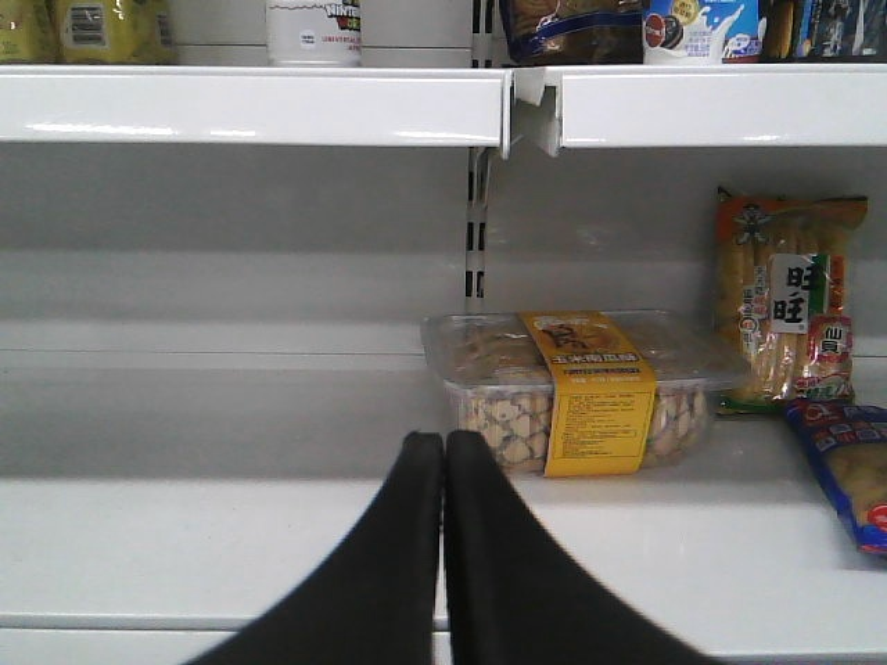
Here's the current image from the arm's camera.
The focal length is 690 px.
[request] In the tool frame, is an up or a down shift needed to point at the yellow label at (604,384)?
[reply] For pointing at the yellow label at (604,384), the required vertical shift in the gripper's own frame is down.
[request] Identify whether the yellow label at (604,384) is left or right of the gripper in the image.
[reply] The side of the gripper that the yellow label at (604,384) is on is the right.
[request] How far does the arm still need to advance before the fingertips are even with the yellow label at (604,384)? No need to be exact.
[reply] The gripper's remaining advance to be level with the yellow label at (604,384) is 328 millimeters.
